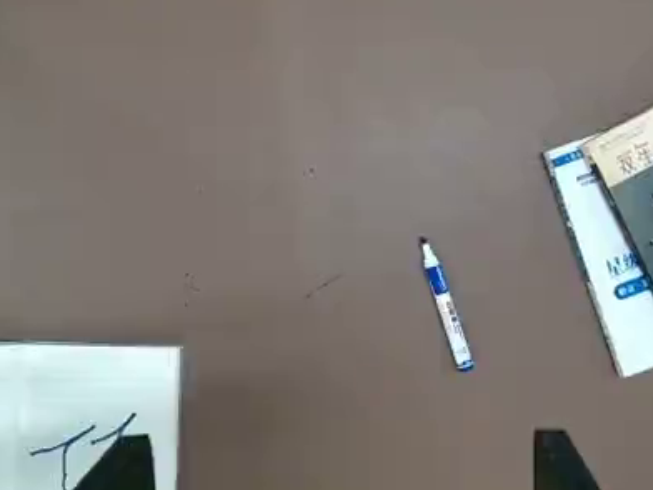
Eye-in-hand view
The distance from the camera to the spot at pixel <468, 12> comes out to 62.4cm.
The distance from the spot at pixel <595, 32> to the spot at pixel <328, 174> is 30.7cm.
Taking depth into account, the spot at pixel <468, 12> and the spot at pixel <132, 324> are 44.9cm apart.
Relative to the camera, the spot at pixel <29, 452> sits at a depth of 63.7cm.
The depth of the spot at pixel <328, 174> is 63.2cm.
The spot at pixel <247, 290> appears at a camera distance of 63.7cm.
